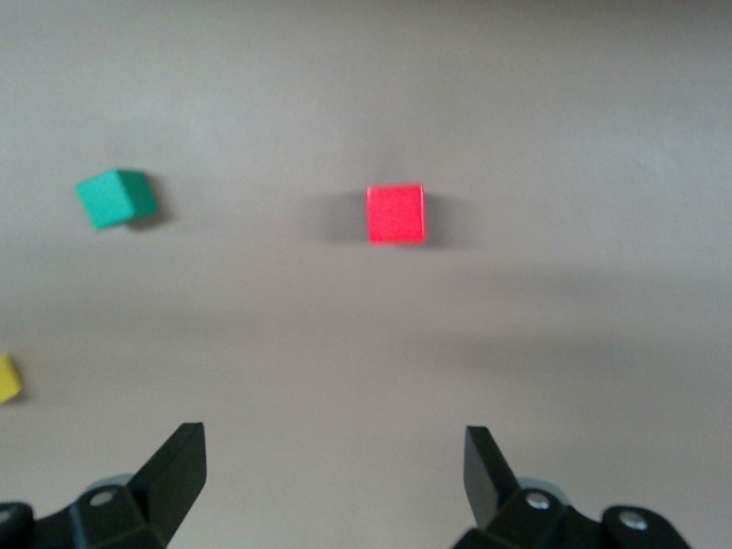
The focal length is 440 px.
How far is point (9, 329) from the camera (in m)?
0.53
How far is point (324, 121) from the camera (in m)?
0.47
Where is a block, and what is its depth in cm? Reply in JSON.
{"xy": [118, 197], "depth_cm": 44.1}
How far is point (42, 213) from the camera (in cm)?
50.2
